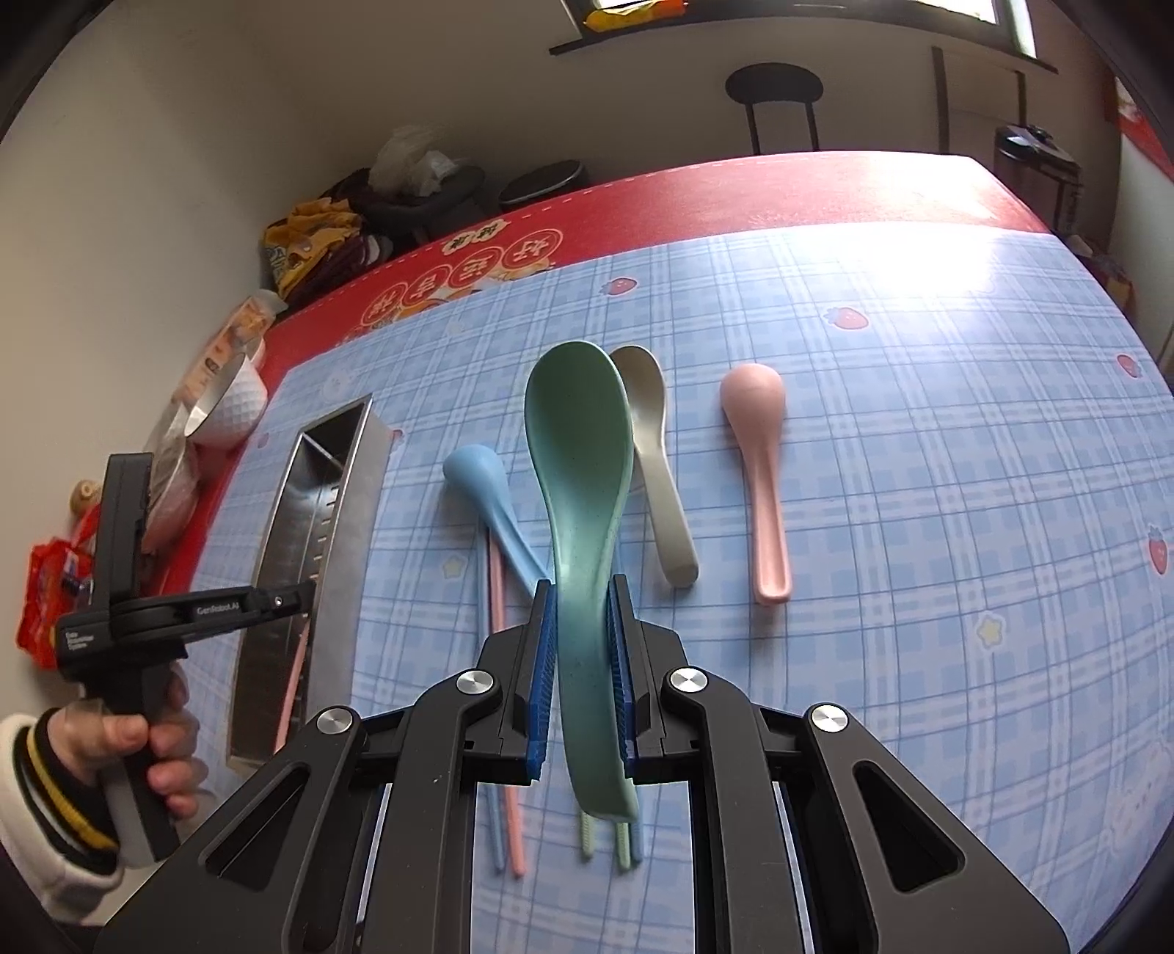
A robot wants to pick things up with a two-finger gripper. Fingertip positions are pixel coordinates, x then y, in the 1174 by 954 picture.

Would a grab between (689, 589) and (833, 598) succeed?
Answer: No

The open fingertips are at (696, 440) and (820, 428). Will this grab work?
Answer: Yes

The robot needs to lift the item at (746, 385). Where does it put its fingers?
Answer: [[696, 456], [821, 451]]

